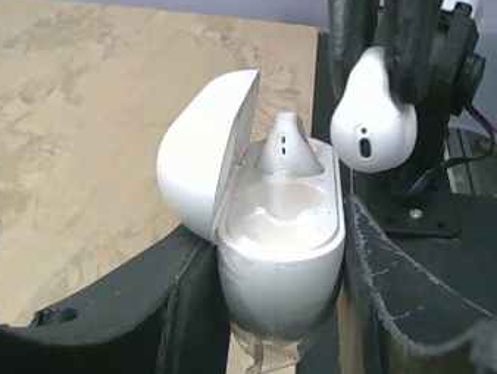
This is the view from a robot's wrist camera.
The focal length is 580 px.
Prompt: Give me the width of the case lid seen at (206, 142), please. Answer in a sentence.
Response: The real width of the case lid seen at (206, 142) is roughly 1.5 cm.

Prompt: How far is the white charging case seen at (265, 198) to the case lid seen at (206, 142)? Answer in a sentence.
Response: Between the white charging case seen at (265, 198) and the case lid seen at (206, 142), the distance is 1.6 cm.

